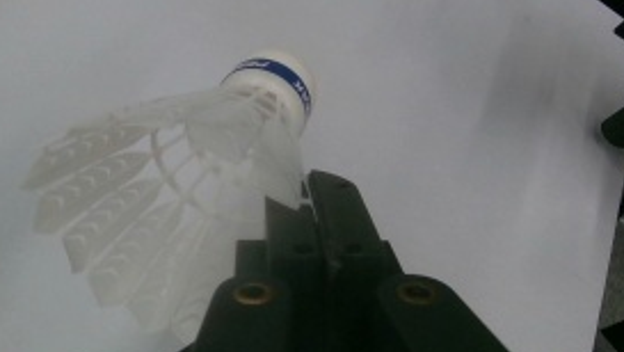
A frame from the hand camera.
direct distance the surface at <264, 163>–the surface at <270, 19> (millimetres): 208
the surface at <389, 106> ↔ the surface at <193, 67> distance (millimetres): 121
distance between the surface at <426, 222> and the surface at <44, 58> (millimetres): 218
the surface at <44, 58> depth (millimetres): 231
